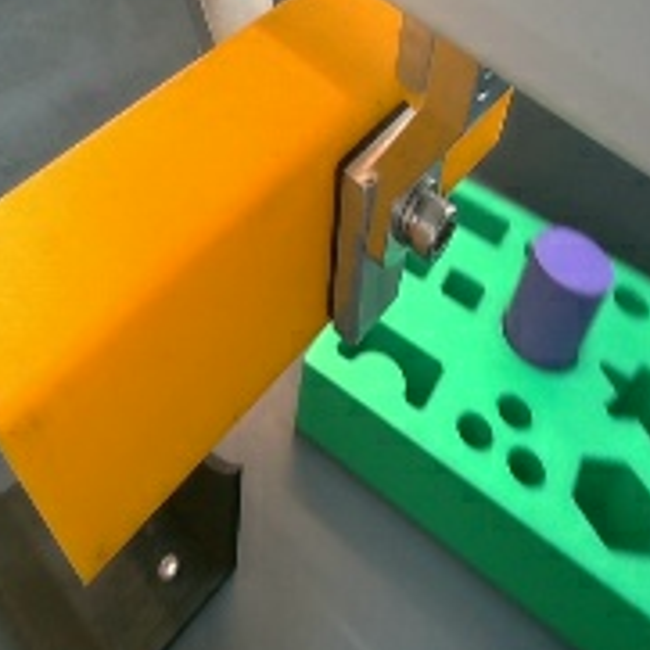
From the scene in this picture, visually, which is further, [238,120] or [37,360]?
[238,120]

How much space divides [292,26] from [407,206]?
0.143 feet

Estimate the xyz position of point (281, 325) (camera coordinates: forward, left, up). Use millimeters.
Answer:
(134, 10, 0)

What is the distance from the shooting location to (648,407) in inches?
15.35

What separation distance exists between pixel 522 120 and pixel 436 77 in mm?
490

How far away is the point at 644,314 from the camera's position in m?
0.438

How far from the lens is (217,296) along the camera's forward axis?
0.362 feet

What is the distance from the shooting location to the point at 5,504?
11.92 inches

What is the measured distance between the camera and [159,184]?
106mm

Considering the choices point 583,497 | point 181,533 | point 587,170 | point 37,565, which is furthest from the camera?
point 587,170

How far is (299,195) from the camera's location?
119 millimetres

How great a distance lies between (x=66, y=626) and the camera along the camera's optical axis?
0.264 m

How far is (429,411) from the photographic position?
340 millimetres

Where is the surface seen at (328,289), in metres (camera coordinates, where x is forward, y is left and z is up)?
(0.145, -0.001, 0.007)

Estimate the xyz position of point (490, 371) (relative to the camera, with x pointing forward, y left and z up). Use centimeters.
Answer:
(36.8, -10.5, -2.3)

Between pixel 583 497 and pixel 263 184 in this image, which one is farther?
pixel 583 497

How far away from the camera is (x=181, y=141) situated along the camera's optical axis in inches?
4.43

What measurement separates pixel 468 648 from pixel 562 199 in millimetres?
364

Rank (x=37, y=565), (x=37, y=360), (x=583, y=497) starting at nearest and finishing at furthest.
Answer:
(x=37, y=360)
(x=37, y=565)
(x=583, y=497)

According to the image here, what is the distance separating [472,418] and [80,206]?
286mm

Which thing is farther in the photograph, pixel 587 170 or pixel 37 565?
pixel 587 170

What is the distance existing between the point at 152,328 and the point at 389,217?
5.7 cm

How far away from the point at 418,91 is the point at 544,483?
252 mm
